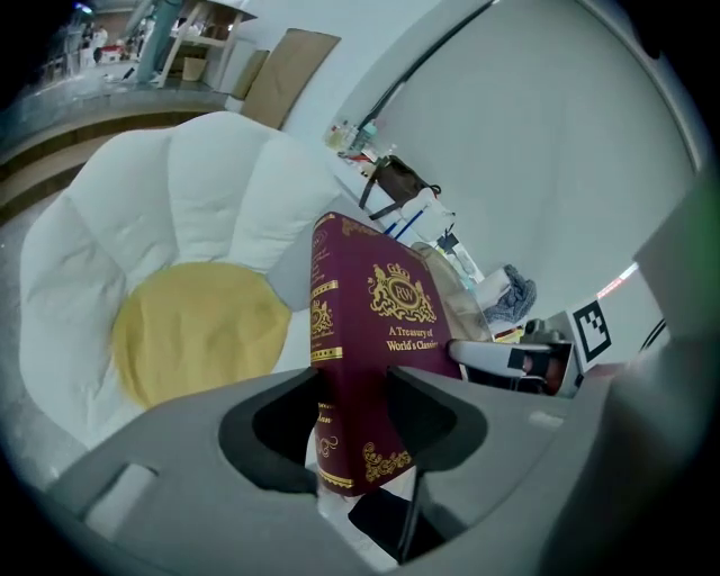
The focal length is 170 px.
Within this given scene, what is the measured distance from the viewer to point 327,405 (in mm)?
100

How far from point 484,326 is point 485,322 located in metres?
0.022

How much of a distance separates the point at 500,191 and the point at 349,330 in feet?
3.545

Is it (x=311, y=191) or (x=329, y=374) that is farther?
(x=311, y=191)

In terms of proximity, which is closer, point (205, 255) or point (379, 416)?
point (379, 416)

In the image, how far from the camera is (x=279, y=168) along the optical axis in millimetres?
355

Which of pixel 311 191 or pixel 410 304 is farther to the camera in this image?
pixel 311 191

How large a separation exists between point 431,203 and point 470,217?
1.005 ft

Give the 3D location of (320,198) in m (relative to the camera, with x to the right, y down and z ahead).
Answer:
(-0.103, -0.227, 0.412)

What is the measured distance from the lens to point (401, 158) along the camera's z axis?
875 mm

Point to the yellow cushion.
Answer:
[198, 327]

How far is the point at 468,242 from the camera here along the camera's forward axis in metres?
0.878

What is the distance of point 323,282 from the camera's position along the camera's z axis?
13.1 centimetres

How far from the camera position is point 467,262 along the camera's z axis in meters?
0.821

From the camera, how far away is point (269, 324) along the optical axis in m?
0.366

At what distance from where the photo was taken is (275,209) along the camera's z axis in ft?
1.245

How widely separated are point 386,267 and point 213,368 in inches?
14.54

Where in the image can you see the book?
[377,336]

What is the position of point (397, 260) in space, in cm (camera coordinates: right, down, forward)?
(4.0, -2.5, 17.3)
